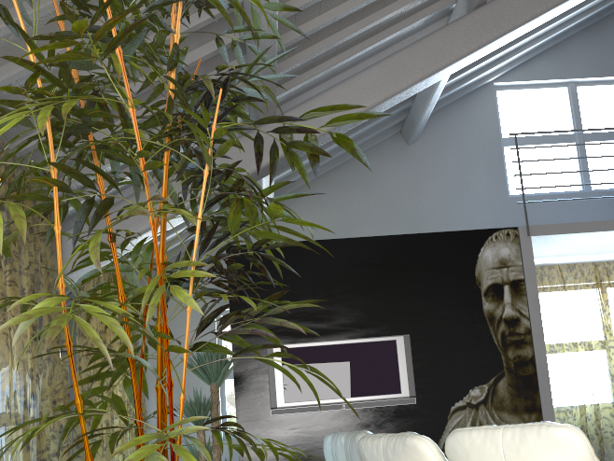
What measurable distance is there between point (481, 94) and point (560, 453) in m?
8.35

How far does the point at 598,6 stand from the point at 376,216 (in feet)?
12.0

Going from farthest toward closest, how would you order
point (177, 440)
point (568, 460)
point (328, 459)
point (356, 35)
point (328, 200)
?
point (328, 200) → point (356, 35) → point (328, 459) → point (568, 460) → point (177, 440)

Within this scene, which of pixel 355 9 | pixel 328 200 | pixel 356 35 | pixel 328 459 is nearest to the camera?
pixel 328 459

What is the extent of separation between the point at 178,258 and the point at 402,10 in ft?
16.0

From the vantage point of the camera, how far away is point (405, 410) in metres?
7.54

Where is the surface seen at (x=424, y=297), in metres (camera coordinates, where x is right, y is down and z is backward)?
(1.11, 0.63, -7.81)

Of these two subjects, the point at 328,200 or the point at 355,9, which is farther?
the point at 328,200

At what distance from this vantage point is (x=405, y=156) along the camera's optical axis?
9.92 m

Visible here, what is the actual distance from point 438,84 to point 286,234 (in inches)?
100

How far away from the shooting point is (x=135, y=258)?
7.76ft

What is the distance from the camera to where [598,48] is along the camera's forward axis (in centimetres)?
1039

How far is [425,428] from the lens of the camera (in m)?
7.51

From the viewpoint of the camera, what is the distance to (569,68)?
10.3 m

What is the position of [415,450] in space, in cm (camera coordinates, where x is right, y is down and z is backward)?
(35, 71, -262)

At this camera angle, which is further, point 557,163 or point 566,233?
point 557,163

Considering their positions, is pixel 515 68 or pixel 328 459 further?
pixel 515 68

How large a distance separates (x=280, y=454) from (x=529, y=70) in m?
8.83

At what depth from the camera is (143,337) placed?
7.15 feet

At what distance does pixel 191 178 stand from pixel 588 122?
9007mm

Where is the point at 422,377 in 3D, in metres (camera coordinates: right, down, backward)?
(1.07, 1.37, -7.62)

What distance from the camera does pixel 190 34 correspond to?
204 inches

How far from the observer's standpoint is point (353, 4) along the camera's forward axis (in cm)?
600
